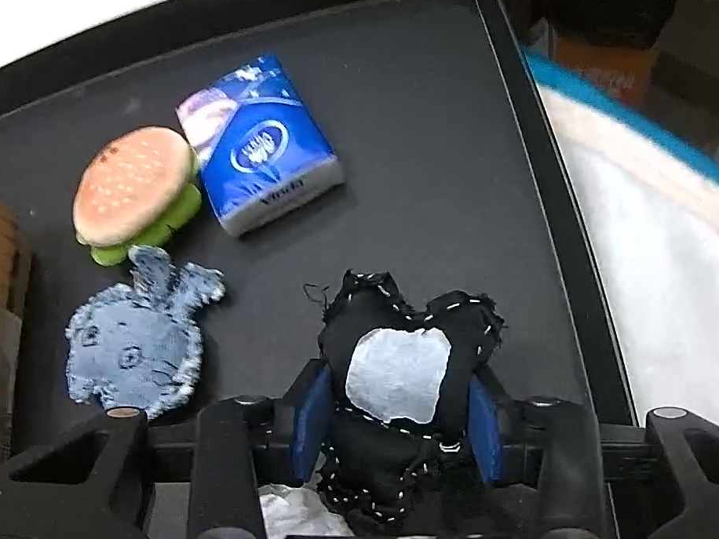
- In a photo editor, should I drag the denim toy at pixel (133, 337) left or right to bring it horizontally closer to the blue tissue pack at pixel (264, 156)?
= right
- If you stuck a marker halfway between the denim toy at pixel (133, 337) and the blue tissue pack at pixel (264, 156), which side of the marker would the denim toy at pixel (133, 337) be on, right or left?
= left
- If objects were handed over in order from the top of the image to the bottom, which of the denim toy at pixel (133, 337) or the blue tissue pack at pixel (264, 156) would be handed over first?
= the blue tissue pack
